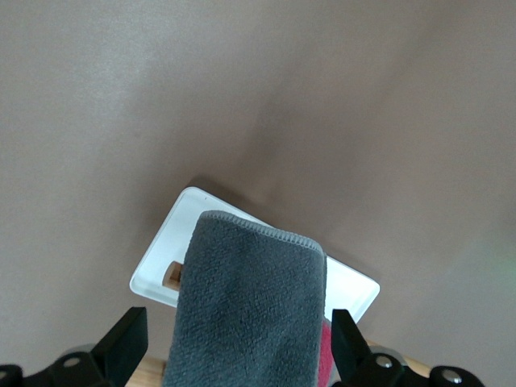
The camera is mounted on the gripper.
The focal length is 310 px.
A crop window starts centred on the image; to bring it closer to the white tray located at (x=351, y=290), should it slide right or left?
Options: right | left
right
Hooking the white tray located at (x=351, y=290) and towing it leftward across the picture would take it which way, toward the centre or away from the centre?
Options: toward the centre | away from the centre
toward the centre
